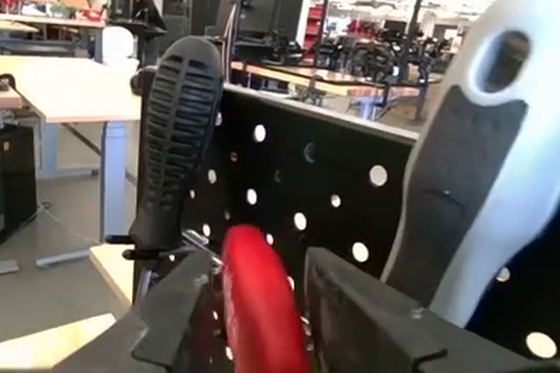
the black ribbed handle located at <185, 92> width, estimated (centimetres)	2.6
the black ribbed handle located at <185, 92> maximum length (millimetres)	86
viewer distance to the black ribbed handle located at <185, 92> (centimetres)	17.0
